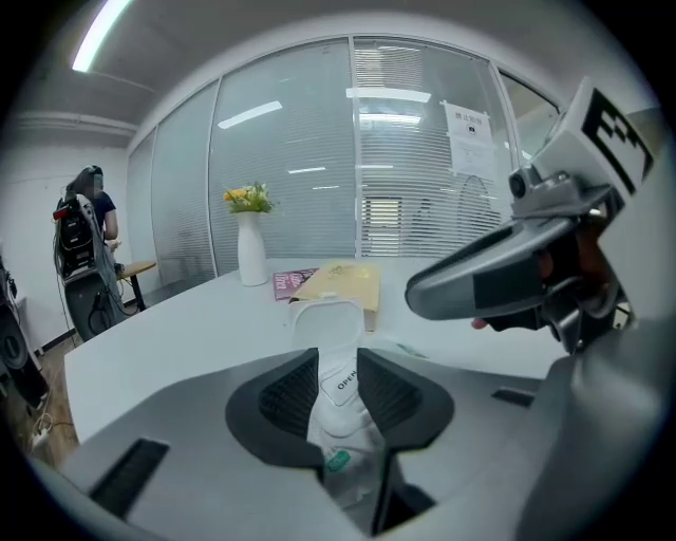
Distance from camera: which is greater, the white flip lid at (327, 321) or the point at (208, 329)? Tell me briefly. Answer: The point at (208, 329), by depth.
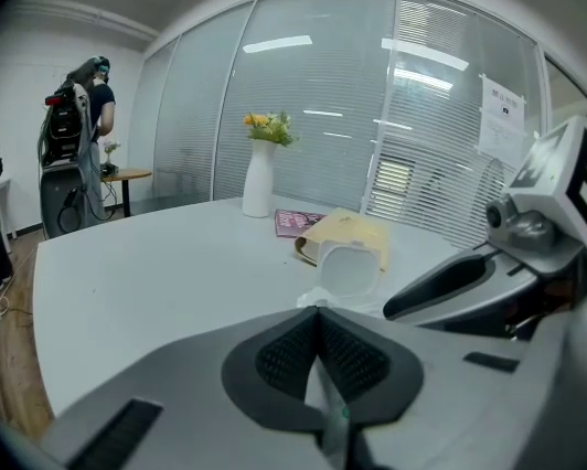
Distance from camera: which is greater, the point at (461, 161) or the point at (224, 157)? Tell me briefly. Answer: The point at (224, 157), by depth.
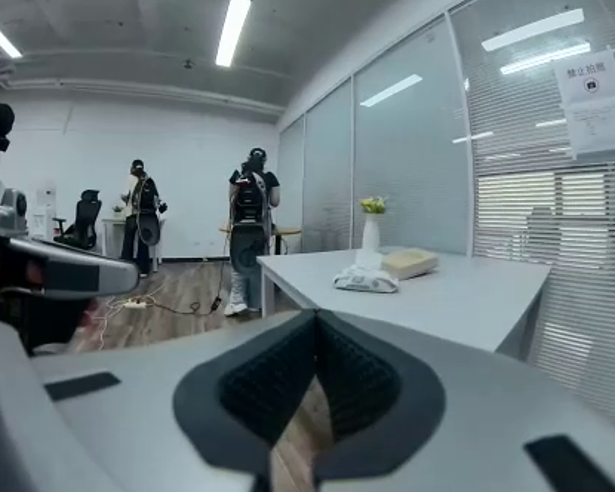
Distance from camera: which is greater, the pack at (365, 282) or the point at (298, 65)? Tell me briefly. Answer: The point at (298, 65), by depth.
